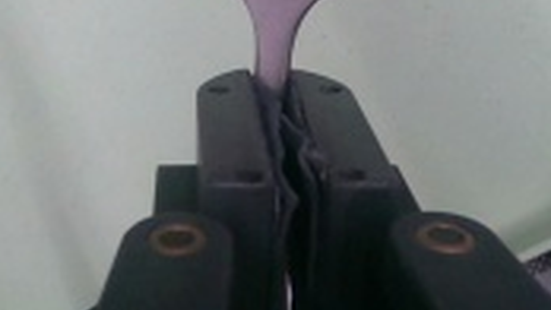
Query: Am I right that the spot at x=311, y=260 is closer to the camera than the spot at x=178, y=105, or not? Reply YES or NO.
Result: YES
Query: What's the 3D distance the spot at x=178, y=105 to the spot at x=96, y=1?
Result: 1.7 in
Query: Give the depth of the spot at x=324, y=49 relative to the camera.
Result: 8.7 in
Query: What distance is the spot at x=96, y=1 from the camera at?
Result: 8.5 in
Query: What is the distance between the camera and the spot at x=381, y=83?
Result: 8.7 in
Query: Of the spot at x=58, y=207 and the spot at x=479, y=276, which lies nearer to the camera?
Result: the spot at x=479, y=276
